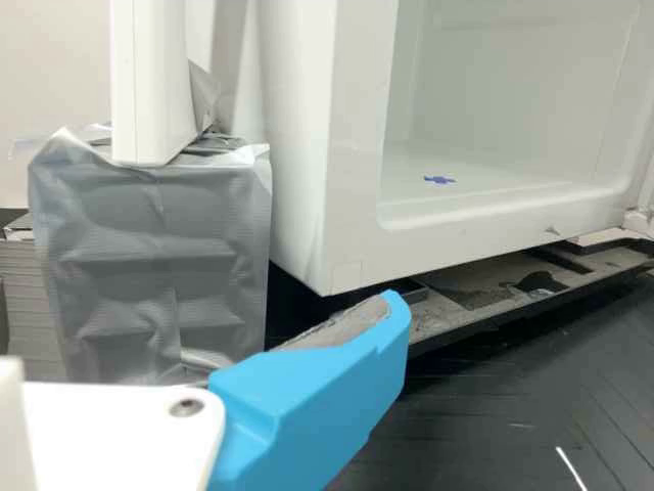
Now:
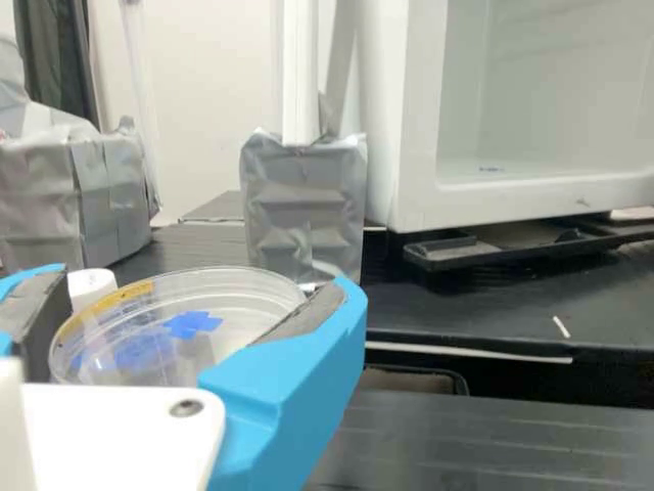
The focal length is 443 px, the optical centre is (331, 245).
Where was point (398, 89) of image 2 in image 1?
[321, 70]
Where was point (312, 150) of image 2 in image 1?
[171, 173]
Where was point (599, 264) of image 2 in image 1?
[577, 316]
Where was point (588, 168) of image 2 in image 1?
[547, 178]
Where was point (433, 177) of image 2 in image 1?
[375, 211]
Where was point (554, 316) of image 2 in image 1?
[557, 447]
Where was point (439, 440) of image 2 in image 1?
out of view
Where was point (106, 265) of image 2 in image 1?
out of view
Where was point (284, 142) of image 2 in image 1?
[115, 158]
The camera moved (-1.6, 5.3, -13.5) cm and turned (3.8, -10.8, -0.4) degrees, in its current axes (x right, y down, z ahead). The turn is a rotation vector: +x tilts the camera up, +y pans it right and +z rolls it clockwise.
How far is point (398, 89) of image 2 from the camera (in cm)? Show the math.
Same point in image 1: (321, 70)
Lens distortion: small
With the camera's turn undone = (321, 70) rotated by (-3.8, 10.8, 0.4) degrees = (406, 101)
Parallax in y = 101 - 89 = 12 px
Pixels from centre = 101 - 245 = -144 px
Depth = (focal length * move down - pixels from centre * move ahead) / parallax = (443 * 5.3 - (-144) * (-13.5)) / 12 = (2347.9 - 1944) / 12 = 403.9 / 12 = 33.7 cm
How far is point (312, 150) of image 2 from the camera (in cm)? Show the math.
Same point in image 1: (171, 173)
Lens distortion: small
With the camera's turn undone = (171, 173) rotated by (-3.8, 10.8, 0.4) degrees = (262, 205)
Parallax in y = 205 - 150 = 55 px
Pixels from centre = 205 - 245 = -40 px
Depth = (focal length * move down - pixels from centre * move ahead) / parallax = (443 * 5.3 - (-40) * (-13.5)) / 55 = (2347.9 - 540) / 55 = 1807.9 / 55 = 32.9 cm
